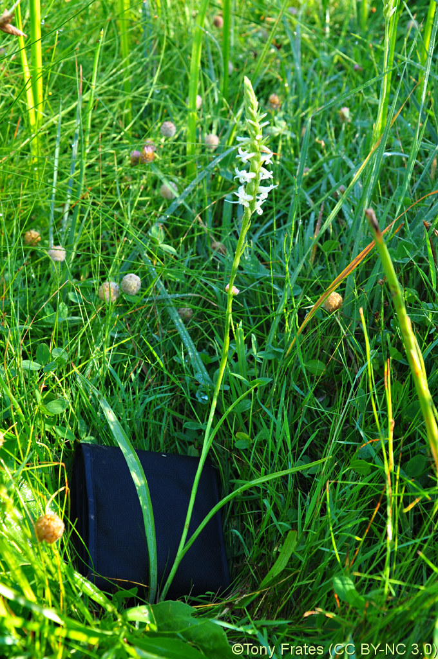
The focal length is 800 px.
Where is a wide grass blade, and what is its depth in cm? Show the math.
Position in the image: (137, 484)
Opposite edges: (74, 367), (155, 598)
Size in the image = sqrt((155 - 74)^2 + (598 - 367)^2) = 245 px
Real size ≈ 17.8 cm
Depth = focal length * real size / size in the image = 800 * 17.8 / 245 = 58.1 cm
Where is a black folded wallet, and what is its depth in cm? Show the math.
Position in the image: (126, 523)
Opposite edges: (73, 474), (228, 577)
Size in the image = sqrt((228 - 73)^2 + (577 - 474)^2) = 186 px
Real size ≈ 14.1 cm
Depth = focal length * real size / size in the image = 800 * 14.1 / 186 = 60.6 cm
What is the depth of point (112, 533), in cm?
59.2
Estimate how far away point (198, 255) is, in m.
0.798
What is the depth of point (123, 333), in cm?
71.6
